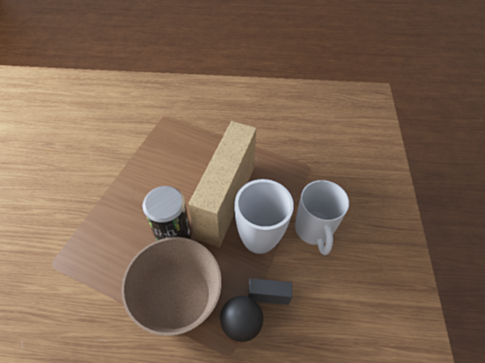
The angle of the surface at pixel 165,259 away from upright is 18°.
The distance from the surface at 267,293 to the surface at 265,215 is 14.7 cm.
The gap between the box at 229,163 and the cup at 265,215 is 1.6 cm.
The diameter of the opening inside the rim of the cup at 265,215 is 8.1 cm.
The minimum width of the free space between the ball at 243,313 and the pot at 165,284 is 1.4 cm.
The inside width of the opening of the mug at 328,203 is 7.4 cm.
